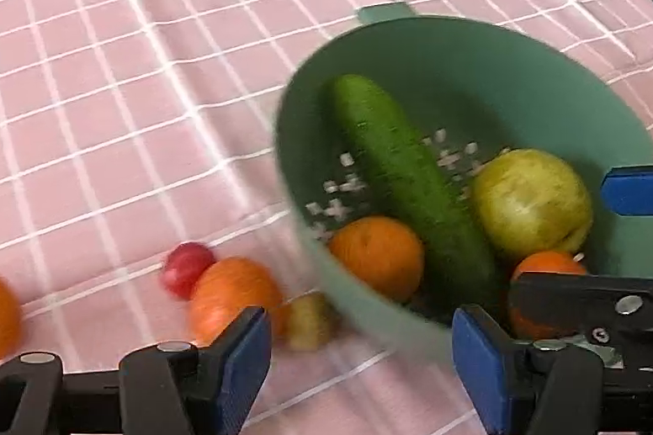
Looking at the frame, which way is the small red tomato at pixel x=187, y=262 from the green plastic colander bowl at pixel x=481, y=88, up or down?
Answer:
down
To drag the green plastic colander bowl at pixel x=481, y=88 across to the long dark green cucumber, does it go up or down in the image?
Answer:
down
To put the green plastic colander bowl at pixel x=481, y=88 at the pale yellow-green round fruit at pixel x=533, y=202, which way in the frame must it move? Answer with up or down.
Answer:
down
Direction check: does moving the small red tomato at pixel x=187, y=262 to the pale yellow-green round fruit at pixel x=533, y=202 mean going left or right in the image?
Answer:
right
On the image's horizontal axis, does the long dark green cucumber fall left or right of the small red tomato at pixel x=187, y=262?
Answer:
right
The small red tomato at pixel x=187, y=262: which way does the green plastic colander bowl at pixel x=481, y=88 have to move to get there, right or left?
Answer:
left
Can you confirm whether the long dark green cucumber is narrower than 20 millimeters?
Answer:
no
